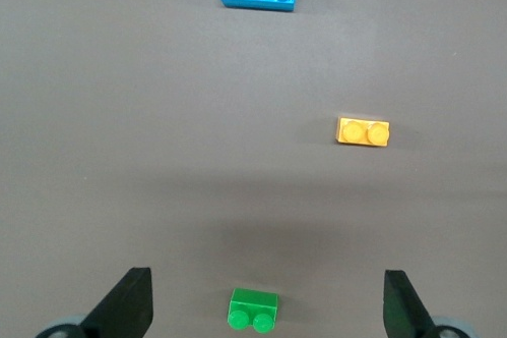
In the wrist camera image, does the small green two-stud brick located at <252, 307> need to be moved right or left to be at the yellow block located at <354, 130>?
Right
with the yellow block located at <354, 130> as reference, is the small green two-stud brick located at <252, 307> up or down in the image
Down
Would the fingertips undershoot the yellow block located at <354, 130> if the gripper advanced 0.15 m?
Yep
Would moving the gripper ahead by 0.7 m leave its fingertips short of the small green two-stud brick located at <252, 307>?
Nope
